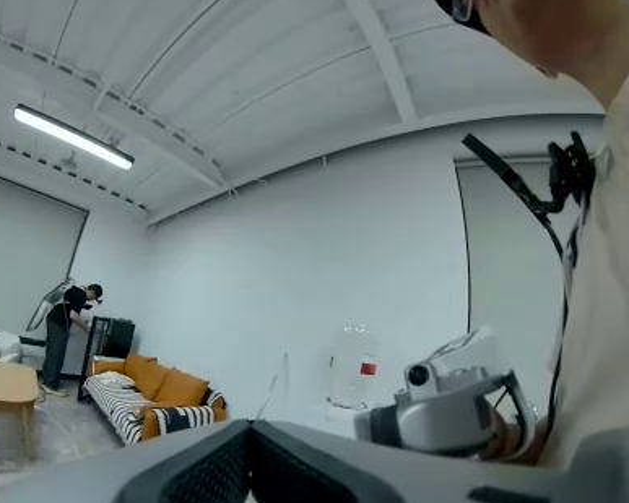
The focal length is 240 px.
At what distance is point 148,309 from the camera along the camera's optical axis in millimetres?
2778

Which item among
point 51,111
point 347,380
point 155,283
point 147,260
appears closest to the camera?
point 347,380

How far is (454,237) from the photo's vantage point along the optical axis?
1.523 meters

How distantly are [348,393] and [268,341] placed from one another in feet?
2.628

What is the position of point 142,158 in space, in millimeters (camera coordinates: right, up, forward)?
(-1895, 1194, 2386)

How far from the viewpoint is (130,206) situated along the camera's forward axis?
10.844 ft

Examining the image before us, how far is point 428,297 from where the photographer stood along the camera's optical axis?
1.448m

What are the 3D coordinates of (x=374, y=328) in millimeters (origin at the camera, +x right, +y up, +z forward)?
(383, -460, 1496)

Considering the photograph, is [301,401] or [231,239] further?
[231,239]

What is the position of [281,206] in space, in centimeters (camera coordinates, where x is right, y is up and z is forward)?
(-28.7, 41.5, 228.5)

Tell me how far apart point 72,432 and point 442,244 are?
3.161 m

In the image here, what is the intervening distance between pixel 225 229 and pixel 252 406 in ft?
5.957

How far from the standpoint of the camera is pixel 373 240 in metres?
1.749

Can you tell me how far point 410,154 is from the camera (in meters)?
1.892

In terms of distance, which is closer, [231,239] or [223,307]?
[223,307]

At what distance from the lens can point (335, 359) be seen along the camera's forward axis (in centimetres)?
127.6

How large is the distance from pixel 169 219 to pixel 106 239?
41.67 inches

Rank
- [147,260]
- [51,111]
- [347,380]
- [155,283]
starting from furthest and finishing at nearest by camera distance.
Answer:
[147,260] → [155,283] → [51,111] → [347,380]

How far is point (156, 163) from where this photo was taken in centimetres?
248.5

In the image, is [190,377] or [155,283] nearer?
[190,377]

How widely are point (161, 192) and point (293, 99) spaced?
91.34 inches

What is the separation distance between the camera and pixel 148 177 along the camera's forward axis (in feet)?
8.967

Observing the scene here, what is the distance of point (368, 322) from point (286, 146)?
5.769 feet
